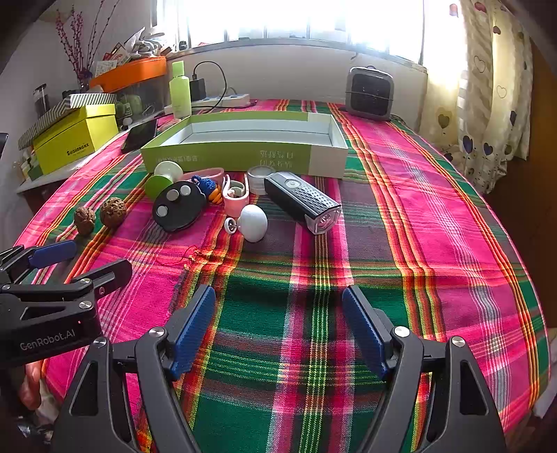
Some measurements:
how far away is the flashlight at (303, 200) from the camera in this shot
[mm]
153 millimeters
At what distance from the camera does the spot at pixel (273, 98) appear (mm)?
629 millimeters
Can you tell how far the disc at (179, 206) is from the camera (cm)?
16.1 centimeters
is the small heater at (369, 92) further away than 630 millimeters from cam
no
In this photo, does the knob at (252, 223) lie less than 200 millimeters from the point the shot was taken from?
yes
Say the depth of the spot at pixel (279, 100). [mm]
558 millimeters
